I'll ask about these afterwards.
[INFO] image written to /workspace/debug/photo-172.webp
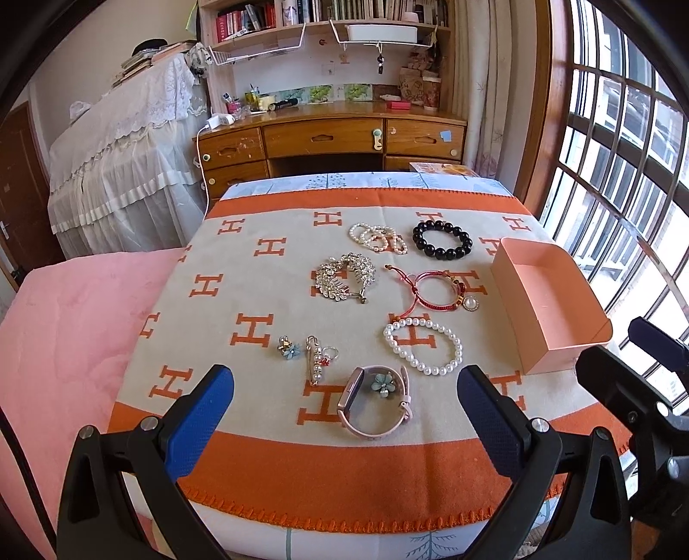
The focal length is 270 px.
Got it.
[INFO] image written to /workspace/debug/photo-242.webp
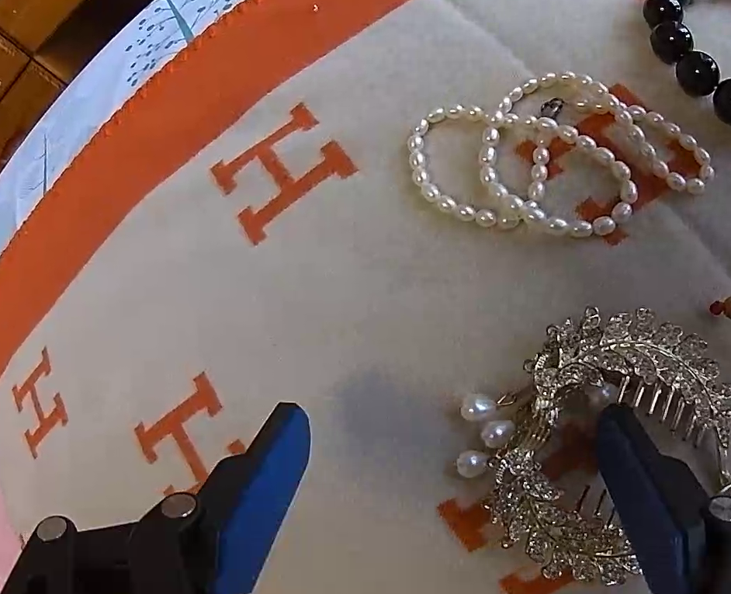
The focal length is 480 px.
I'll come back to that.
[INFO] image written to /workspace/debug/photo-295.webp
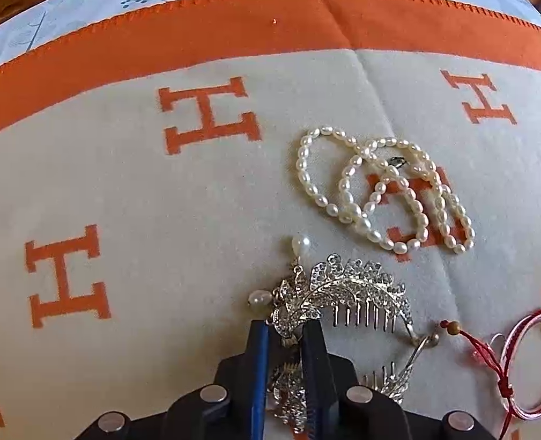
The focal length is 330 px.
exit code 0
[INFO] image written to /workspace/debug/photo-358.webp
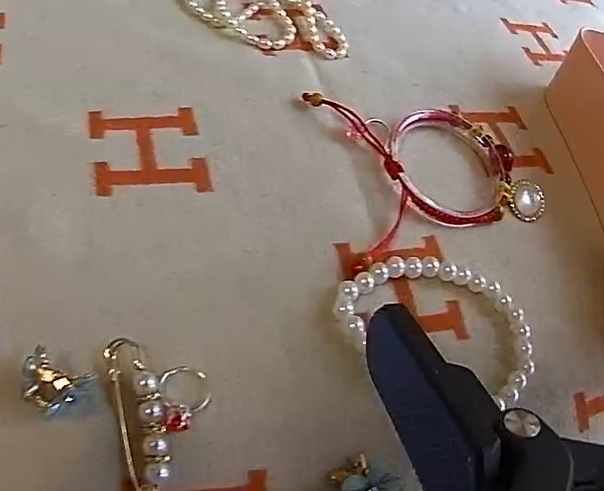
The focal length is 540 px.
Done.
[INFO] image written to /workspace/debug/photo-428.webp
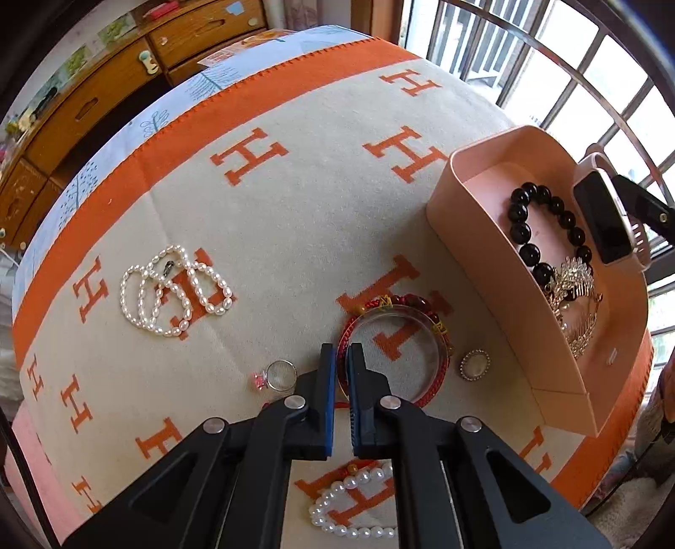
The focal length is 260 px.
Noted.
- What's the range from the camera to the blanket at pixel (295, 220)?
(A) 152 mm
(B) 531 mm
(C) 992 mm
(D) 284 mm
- A
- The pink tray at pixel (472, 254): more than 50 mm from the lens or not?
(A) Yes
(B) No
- A
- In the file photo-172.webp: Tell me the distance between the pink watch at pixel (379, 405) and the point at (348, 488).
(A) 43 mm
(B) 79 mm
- B
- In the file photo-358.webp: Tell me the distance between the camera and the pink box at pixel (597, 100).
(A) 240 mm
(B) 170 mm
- A
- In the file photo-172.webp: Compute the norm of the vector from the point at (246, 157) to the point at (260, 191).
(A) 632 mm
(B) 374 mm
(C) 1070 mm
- A
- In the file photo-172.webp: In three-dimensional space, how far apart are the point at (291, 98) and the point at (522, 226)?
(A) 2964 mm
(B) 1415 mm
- B
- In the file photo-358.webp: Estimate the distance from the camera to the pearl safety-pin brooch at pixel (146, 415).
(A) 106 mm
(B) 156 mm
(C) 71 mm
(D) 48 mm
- B
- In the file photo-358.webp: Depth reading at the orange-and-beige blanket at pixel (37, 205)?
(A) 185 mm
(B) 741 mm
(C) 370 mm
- A
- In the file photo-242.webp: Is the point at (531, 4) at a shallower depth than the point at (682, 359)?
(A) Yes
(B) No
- B
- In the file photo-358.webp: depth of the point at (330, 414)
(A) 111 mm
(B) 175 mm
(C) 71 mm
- B
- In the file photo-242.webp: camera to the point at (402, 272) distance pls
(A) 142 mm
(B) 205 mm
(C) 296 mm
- A
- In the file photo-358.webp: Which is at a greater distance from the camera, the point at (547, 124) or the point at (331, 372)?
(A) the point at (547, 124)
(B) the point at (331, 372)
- A
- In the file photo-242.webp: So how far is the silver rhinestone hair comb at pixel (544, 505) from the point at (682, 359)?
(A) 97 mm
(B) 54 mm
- B
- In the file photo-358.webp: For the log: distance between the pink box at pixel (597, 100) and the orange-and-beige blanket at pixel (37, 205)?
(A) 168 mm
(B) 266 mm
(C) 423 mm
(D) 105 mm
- B
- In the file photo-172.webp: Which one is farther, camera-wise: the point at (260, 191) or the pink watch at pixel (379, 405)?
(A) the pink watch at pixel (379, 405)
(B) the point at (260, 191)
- B
